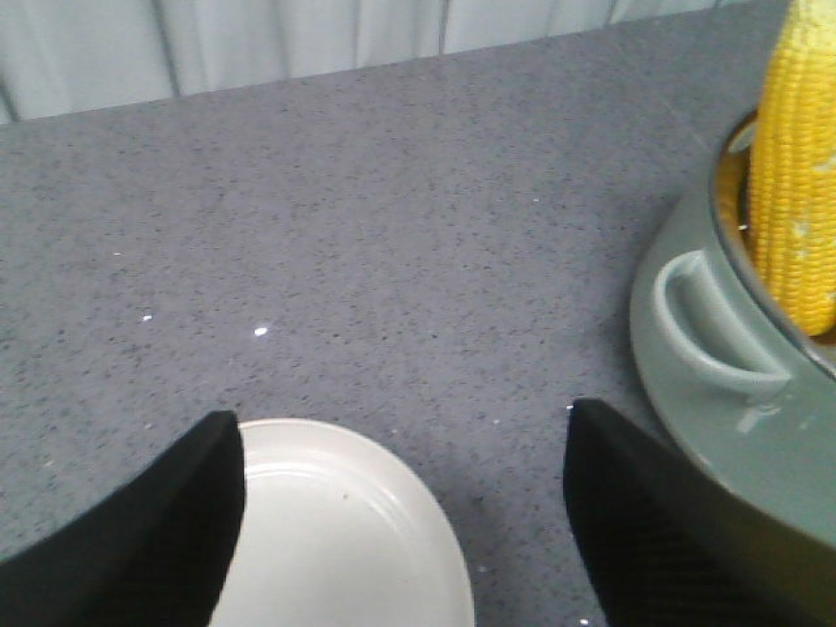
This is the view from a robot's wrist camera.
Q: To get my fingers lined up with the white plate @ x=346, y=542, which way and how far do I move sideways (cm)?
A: 2.5 cm to the left, approximately.
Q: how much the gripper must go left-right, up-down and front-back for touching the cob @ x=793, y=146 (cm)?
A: Shift 18.4 cm to the right, 2.1 cm up and 20.0 cm forward.
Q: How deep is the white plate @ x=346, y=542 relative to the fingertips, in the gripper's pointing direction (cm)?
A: Around 16.3 cm forward.
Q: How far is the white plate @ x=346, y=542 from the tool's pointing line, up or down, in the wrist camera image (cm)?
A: Shift 17.4 cm down to line up.
